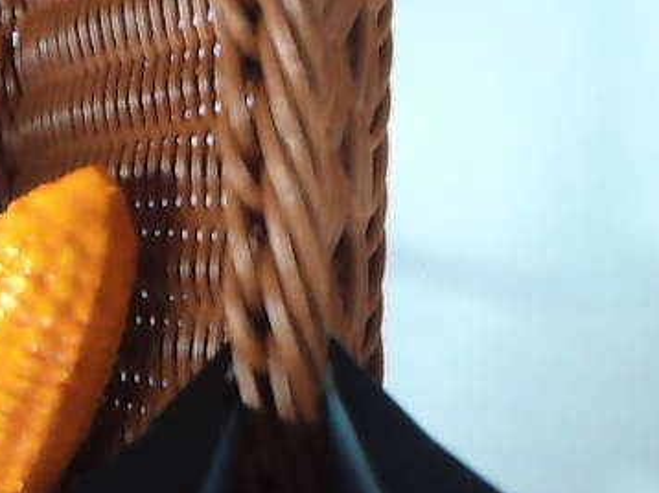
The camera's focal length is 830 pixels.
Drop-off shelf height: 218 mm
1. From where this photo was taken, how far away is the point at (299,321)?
about 4.3 in
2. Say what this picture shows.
A gripper is at the woven edge of a brown wicker basket, with a bumpy orange object on the left and a pale surface on the right.
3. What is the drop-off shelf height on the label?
218 mm
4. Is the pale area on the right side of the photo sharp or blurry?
Blurry
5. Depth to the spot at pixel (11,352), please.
about 7.1 in
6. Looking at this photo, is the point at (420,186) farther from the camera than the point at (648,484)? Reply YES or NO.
YES
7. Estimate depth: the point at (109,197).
about 7.9 in
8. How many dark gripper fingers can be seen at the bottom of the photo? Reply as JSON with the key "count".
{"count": 2}
